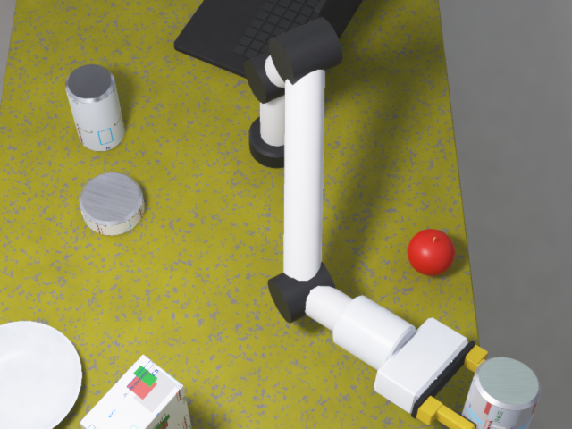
Q: If you measured from the camera, how much farther would pixel <420, 109> be than pixel <369, 353>? Roughly is fine.
A: Around 31 cm, I think.
Q: What's the range from the camera to the can seen at <112, 204>? Roughly is fine.
A: That's 142 cm.
Q: 92 cm: is pixel <431, 232> farther than that from the camera? Write 1 for yes and 0 for no.
A: 1
Q: Give the depth of pixel <200, 253> relative to the camera. Roughly is fine.
A: The camera is 142 cm from pixel <200, 253>.
